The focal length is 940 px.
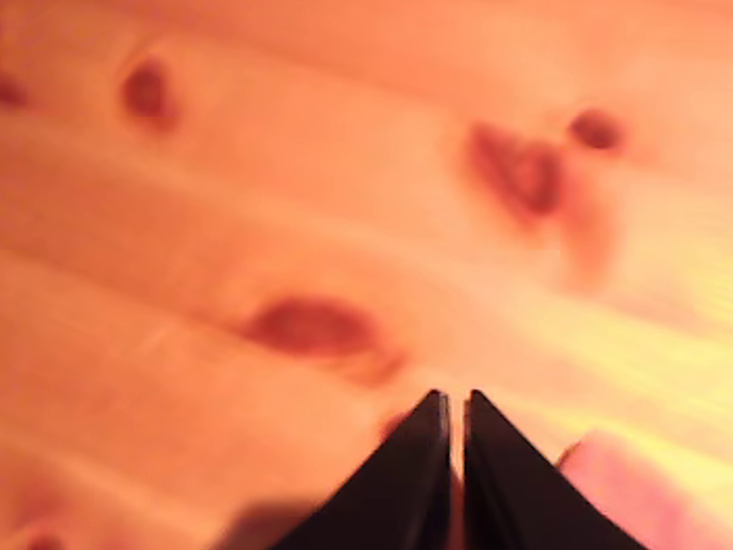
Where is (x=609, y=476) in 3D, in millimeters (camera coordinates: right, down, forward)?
(65, 54, 252)

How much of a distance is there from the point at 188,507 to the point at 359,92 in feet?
0.463

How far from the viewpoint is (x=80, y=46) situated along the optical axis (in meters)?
0.344

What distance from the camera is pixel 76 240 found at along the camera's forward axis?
0.310 meters

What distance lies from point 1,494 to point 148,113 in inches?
5.07

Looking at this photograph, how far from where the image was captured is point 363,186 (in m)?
0.301

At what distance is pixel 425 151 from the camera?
303 mm

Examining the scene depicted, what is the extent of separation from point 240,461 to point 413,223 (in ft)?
0.283

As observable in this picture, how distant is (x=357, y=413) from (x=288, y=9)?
0.150 m

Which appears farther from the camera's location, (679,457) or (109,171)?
(109,171)

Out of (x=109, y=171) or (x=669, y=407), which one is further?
(x=109, y=171)

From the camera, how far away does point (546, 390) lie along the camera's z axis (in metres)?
0.265

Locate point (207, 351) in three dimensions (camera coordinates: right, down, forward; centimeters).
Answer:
(-4.7, 2.2, 28.7)

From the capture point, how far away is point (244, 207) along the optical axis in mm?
305

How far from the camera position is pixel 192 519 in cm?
26.4

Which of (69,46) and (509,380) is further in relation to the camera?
(69,46)

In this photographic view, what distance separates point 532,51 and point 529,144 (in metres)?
0.037

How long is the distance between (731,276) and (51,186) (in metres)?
0.218

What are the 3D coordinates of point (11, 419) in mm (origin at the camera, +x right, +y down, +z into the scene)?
(-101, 41, 285)

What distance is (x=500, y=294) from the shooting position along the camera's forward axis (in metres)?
0.279

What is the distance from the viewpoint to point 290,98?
0.319 m
